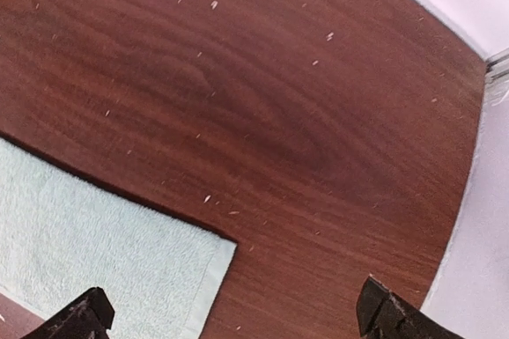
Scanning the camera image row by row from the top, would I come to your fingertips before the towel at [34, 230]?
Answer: no
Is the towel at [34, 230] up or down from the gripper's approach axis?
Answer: down
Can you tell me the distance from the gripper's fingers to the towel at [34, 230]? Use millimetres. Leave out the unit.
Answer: 202
